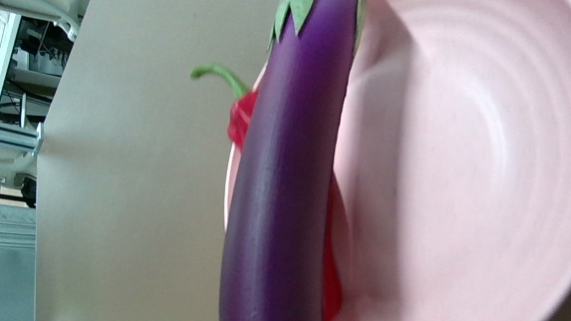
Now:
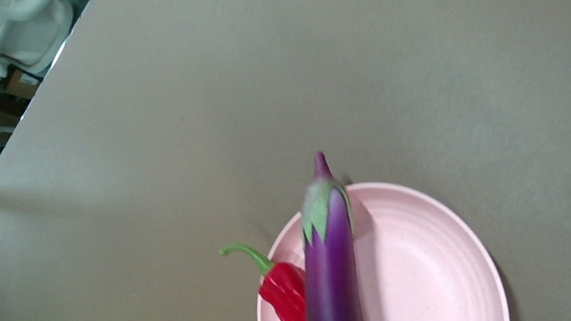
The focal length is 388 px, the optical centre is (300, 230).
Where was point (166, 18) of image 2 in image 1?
out of view
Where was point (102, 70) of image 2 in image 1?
out of view
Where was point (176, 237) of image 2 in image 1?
[180, 162]
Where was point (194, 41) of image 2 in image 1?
out of view
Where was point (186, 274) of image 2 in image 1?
[186, 206]
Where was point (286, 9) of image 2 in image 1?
out of view
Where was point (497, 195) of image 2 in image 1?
out of view
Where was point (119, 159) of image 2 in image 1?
[138, 79]
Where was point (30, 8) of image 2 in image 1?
out of view
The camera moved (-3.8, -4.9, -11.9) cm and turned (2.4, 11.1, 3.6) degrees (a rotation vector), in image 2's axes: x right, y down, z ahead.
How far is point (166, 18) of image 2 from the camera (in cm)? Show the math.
Match in image 1: out of view, so can't triangulate
Depth by eye ≈ 51.5 cm
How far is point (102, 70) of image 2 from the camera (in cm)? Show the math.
Match in image 1: out of view, so can't triangulate
Depth by eye ≈ 60.3 cm
